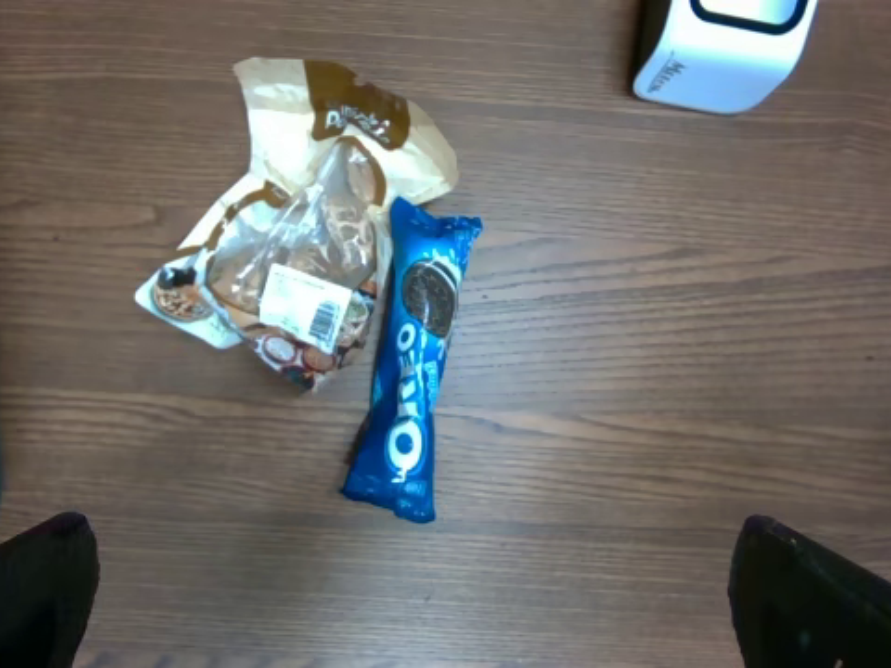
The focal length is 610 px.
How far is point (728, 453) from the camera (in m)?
0.413
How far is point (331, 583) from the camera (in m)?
0.390
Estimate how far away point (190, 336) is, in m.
0.394
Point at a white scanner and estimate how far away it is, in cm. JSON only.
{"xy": [723, 45], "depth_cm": 36.8}
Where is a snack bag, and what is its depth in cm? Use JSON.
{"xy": [268, 286], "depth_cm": 34.9}
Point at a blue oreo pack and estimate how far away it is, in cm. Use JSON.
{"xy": [392, 472], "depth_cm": 36.0}
